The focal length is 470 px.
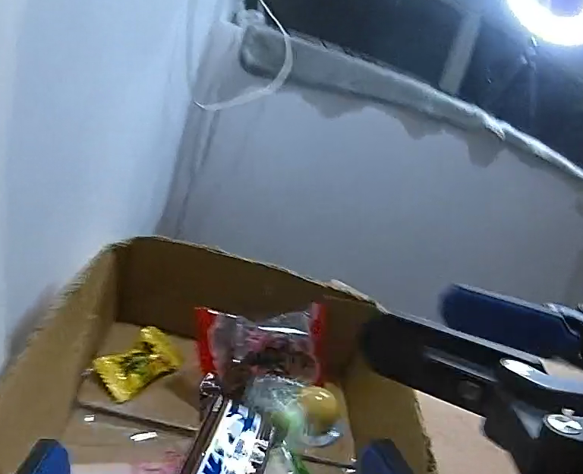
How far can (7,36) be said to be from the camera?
10.2 cm

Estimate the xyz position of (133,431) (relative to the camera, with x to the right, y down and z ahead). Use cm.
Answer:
(-7.7, 9.4, 20.5)

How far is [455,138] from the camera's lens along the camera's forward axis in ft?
2.572

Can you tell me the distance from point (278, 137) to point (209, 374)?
22.94 inches

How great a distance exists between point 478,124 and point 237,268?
653 millimetres

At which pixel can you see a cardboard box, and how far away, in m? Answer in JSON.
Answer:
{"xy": [140, 279], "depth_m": 0.271}

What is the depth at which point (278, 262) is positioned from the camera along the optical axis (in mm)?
855

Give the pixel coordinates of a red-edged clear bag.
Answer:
[261,348]

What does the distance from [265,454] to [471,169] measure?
760 mm

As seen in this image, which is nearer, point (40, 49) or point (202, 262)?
point (40, 49)

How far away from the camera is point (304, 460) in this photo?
22.6cm

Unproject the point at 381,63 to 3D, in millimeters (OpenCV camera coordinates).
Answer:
(316, -592, 1495)

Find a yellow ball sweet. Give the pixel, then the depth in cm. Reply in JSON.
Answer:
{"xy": [318, 405], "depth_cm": 24.3}

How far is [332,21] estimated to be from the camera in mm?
1430

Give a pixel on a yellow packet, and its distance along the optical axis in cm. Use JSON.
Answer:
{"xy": [137, 364], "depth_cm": 23.4}

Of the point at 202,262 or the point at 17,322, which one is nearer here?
the point at 17,322

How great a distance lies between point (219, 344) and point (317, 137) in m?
0.583

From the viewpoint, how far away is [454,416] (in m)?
0.312

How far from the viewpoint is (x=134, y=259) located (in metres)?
0.266

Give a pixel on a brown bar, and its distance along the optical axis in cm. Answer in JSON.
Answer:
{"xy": [224, 468], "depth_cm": 14.1}

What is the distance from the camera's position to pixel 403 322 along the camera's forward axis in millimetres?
133

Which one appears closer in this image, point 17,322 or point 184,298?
point 17,322
